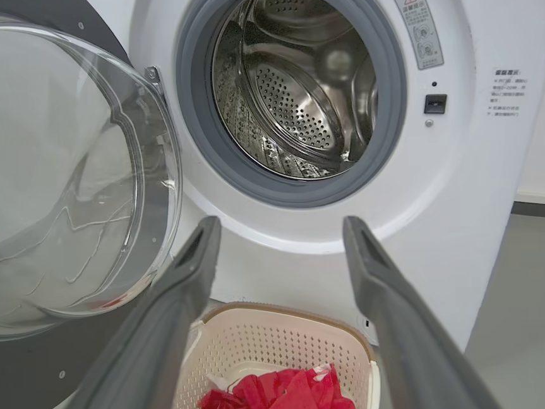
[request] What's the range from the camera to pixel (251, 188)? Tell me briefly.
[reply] The camera is separated from pixel (251, 188) by 54.0 cm.
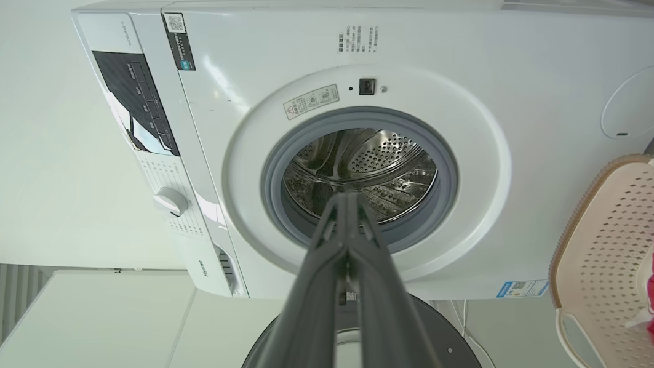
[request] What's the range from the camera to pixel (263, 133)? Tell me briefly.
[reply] The camera is separated from pixel (263, 133) by 46.2 cm.
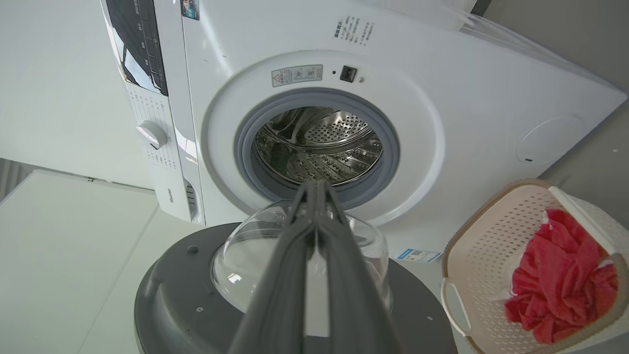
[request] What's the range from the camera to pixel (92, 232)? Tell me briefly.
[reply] The camera is separated from pixel (92, 232) by 121.4 cm.
